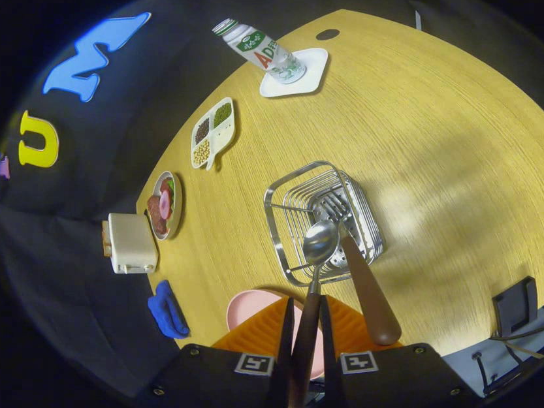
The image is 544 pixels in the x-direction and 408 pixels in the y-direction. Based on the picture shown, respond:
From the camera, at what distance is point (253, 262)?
0.314 meters

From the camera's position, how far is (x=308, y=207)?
0.249m

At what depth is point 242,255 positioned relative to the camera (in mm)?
332

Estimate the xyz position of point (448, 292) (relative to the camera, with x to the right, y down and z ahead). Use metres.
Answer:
(0.171, 0.101, 0.141)

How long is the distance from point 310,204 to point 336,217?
3.7cm

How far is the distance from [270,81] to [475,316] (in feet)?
1.779

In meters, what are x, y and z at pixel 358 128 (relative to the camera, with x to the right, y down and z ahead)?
(0.107, -0.113, 0.243)

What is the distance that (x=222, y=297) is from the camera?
35.5 centimetres

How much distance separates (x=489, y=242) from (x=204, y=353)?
0.246 meters

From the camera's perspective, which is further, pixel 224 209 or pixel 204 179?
pixel 204 179

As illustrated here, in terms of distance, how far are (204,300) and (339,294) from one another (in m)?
0.308

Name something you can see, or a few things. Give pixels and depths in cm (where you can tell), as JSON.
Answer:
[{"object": "fork", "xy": [358, 269]}, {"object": "orange mat", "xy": [265, 333], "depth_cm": 9.2}, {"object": "holder", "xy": [322, 223]}]

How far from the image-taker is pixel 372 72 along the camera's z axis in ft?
0.796

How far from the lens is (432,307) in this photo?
5.80 inches

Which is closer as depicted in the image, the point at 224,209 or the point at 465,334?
the point at 465,334

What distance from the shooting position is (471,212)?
0.141m

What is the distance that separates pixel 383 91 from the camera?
228 mm

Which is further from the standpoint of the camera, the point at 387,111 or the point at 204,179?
the point at 204,179
